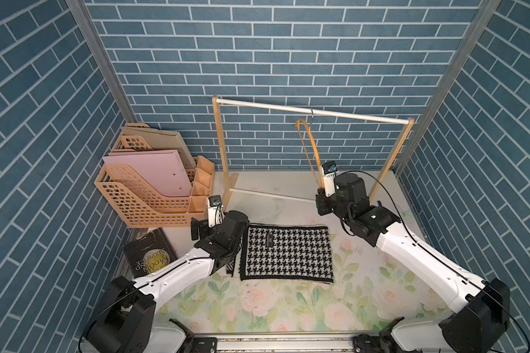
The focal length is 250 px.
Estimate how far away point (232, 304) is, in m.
0.842
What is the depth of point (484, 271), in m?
0.779
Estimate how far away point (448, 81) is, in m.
0.914
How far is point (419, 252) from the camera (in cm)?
48.9
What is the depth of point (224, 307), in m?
0.838
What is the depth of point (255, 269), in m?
0.897
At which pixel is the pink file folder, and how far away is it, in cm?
(162, 173), 92.9 cm
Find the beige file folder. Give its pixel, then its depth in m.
(160, 140), 0.966 m
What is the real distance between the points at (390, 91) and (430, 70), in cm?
13.7
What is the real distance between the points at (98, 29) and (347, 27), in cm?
78.0
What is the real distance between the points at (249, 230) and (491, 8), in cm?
102.8
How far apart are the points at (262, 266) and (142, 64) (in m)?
0.821
